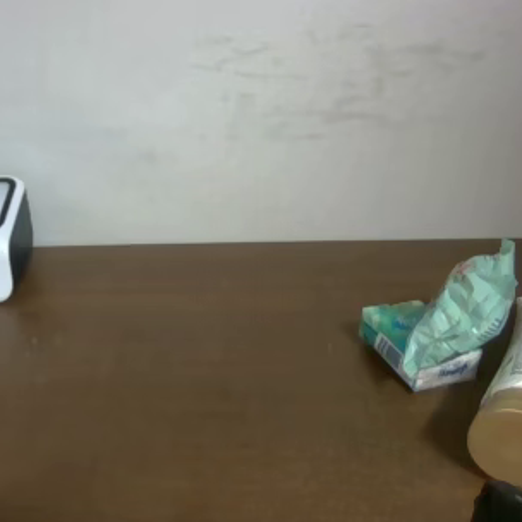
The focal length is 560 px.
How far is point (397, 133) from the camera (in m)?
0.56
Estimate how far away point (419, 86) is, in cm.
53.8
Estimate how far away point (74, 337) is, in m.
0.47
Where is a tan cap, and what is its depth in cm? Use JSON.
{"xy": [519, 437], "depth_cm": 29.4}
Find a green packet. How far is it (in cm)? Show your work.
Pixel: (419, 333)
Endpoints: (385, 359), (514, 295)
Size in pixels = sqrt((514 - 385)^2 + (359 - 295)^2) = 144 px
Physical size: about 9.4 cm
Depth = focal length * physical size / size in pixels = 560 * 9.4 / 144 = 36.6 cm
